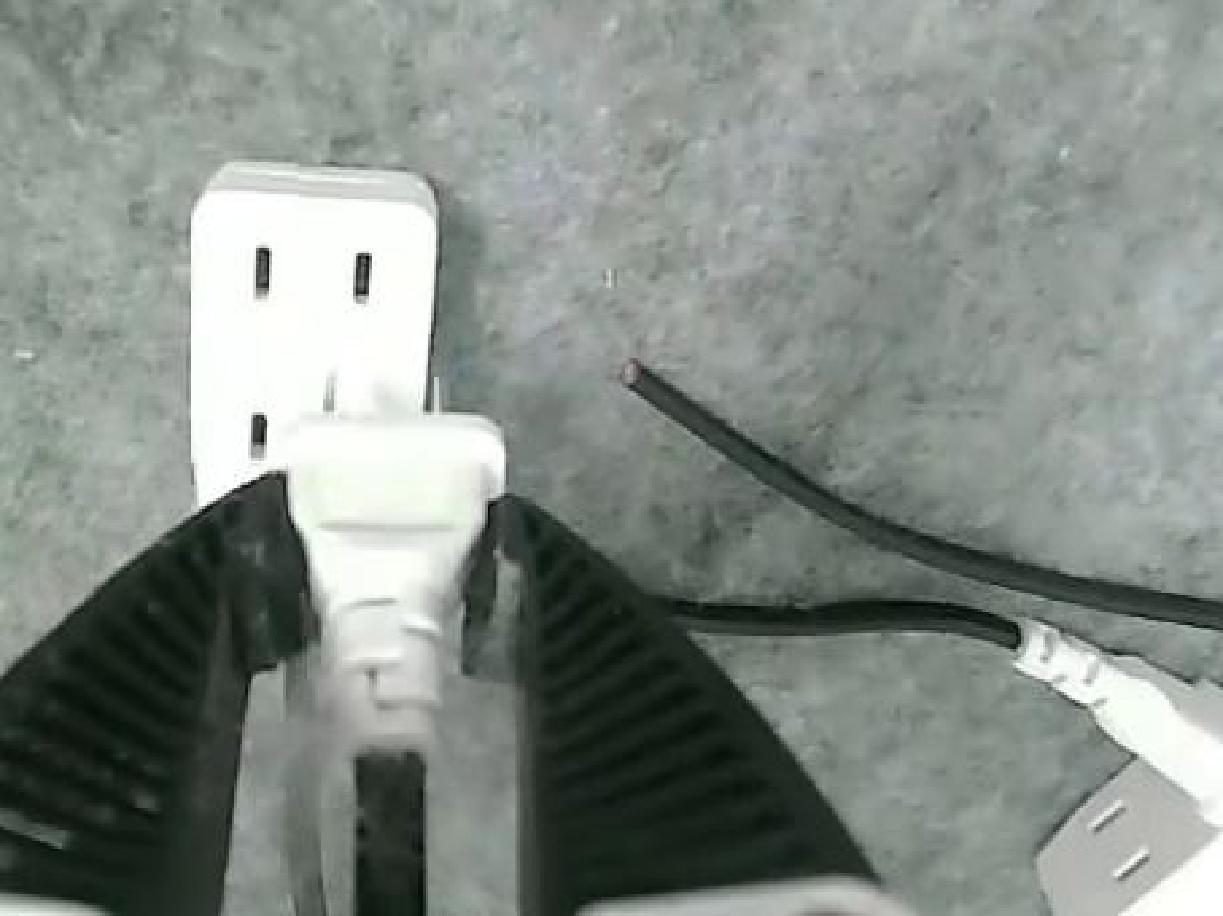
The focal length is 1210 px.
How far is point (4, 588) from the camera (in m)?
0.187
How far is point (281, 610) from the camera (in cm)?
11.8
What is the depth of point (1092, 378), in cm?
16.8
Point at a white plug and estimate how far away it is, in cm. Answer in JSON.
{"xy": [394, 456], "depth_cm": 12.7}
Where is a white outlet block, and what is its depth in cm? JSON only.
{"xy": [313, 265], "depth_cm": 14.4}
